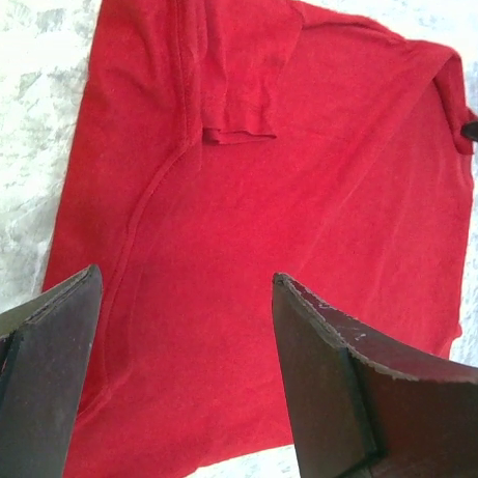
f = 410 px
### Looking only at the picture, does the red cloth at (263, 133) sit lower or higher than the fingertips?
The red cloth at (263, 133) is higher in the picture.

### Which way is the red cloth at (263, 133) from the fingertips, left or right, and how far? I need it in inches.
2.2 inches right.

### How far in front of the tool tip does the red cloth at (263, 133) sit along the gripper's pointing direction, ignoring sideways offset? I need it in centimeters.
That'd be 20.9 centimeters.

